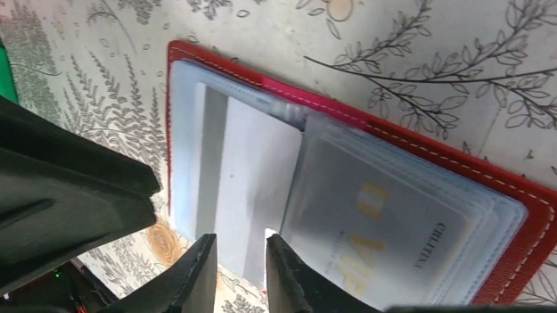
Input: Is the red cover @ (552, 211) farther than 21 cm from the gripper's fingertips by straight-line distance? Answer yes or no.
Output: No.
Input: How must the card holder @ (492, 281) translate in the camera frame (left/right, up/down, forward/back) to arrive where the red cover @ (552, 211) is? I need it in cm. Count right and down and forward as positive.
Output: (0.6, -2.0, -1.3)
